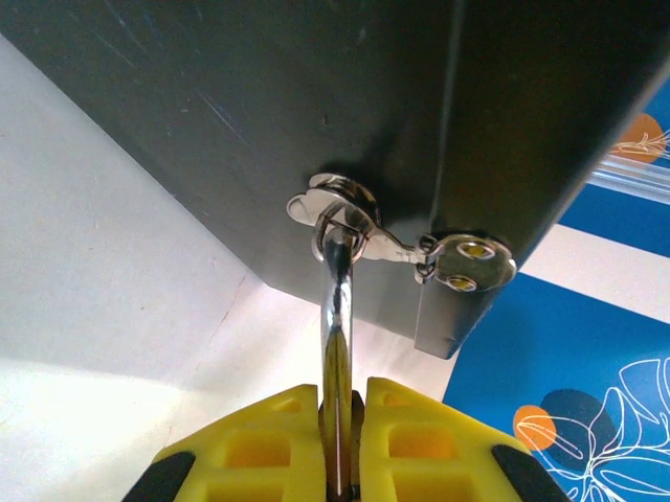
**Is the surface at 585,242 in front of the surface at 308,175, as seen from the camera?
A: Yes
B: No**
B

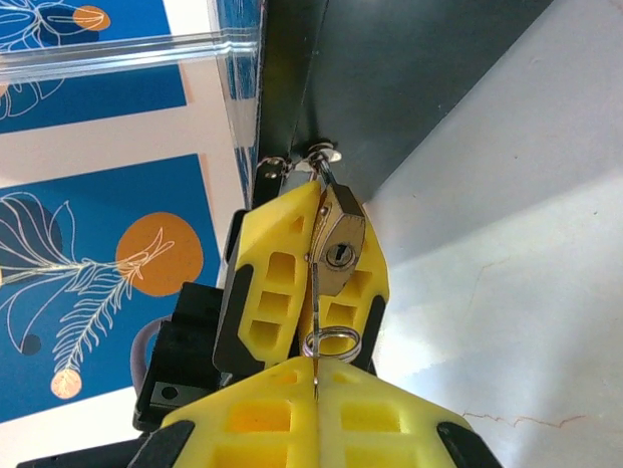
**Is the surface at 355,376 in front of the surface at 576,272, as seen from the camera?
A: Yes
B: No**
A

